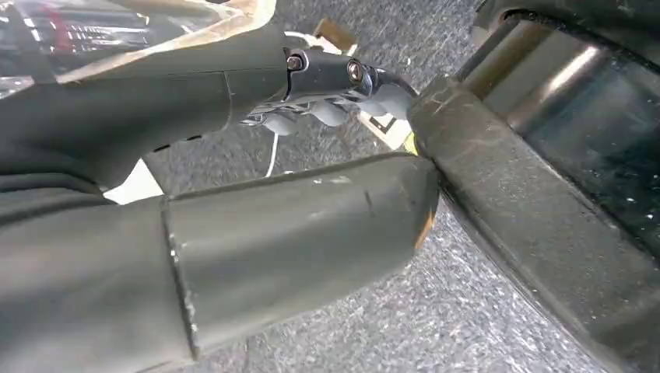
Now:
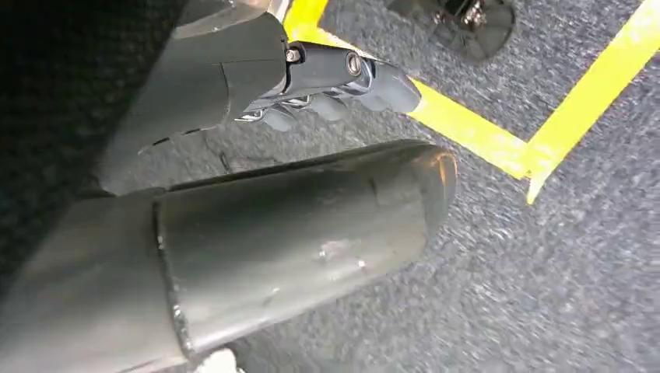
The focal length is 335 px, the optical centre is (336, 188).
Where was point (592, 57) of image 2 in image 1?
out of view
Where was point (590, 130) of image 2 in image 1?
out of view
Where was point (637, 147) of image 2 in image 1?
out of view
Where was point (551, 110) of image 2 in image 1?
out of view
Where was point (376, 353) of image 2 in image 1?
out of view
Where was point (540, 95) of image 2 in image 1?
out of view
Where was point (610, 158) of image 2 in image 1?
out of view
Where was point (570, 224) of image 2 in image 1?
out of view
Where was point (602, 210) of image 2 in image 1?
out of view
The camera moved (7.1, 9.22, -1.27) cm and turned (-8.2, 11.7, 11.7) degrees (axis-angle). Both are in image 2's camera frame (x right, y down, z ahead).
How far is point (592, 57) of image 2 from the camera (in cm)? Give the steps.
Match in image 1: out of view, so can't triangulate
Estimated depth ≈ 48.3 cm
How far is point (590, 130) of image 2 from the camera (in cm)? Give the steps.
Match in image 1: out of view, so can't triangulate
Estimated depth ≈ 50.8 cm
